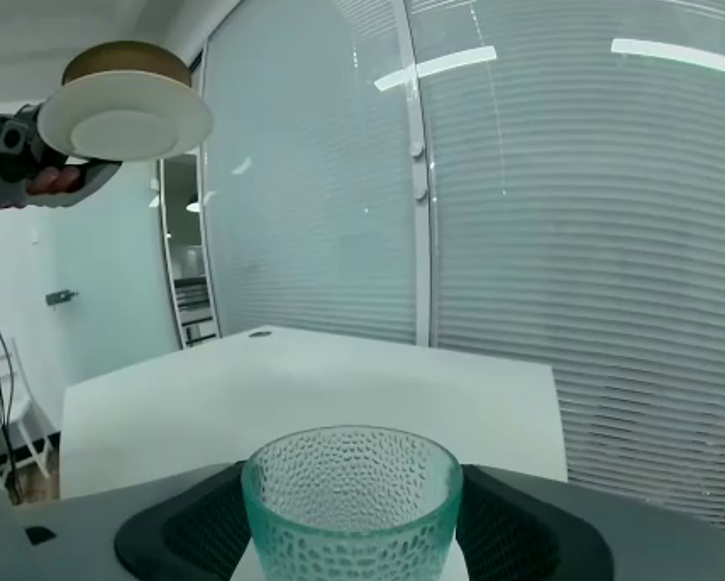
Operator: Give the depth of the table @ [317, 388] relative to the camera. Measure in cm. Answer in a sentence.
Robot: The depth of the table @ [317, 388] is 36.2 centimetres.
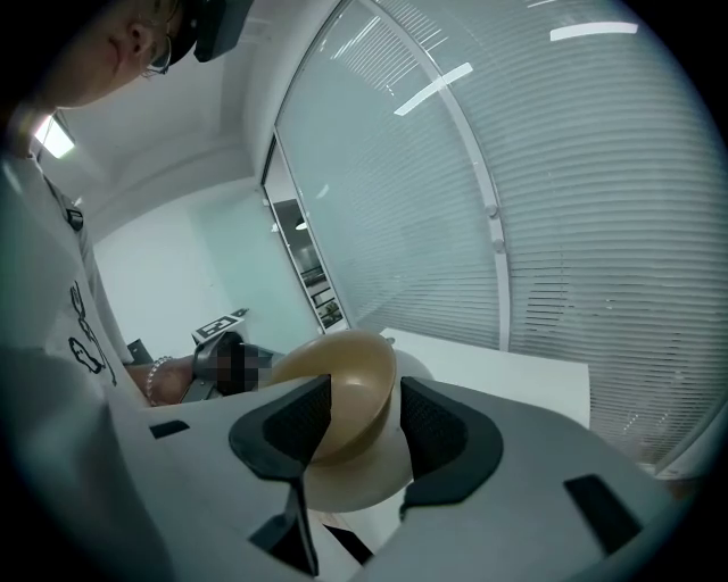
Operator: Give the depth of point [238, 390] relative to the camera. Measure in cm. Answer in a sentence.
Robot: The depth of point [238, 390] is 15.0 centimetres.
